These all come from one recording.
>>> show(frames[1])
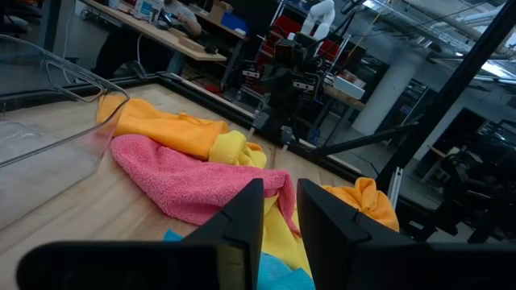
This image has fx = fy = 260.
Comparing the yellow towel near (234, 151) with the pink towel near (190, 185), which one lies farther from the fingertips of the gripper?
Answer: the yellow towel
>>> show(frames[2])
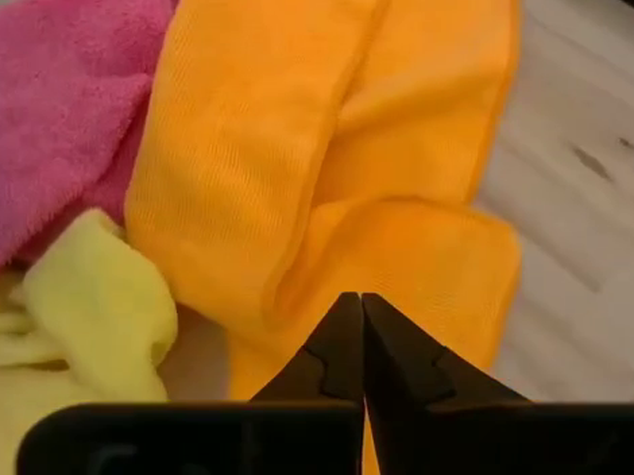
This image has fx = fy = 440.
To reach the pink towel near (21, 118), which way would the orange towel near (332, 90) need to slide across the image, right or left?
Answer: left
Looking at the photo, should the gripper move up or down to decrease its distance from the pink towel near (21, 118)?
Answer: up
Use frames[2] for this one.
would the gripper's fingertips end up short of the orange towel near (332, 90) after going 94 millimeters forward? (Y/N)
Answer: Y
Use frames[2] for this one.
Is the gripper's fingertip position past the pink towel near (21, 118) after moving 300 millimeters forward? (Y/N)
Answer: Y
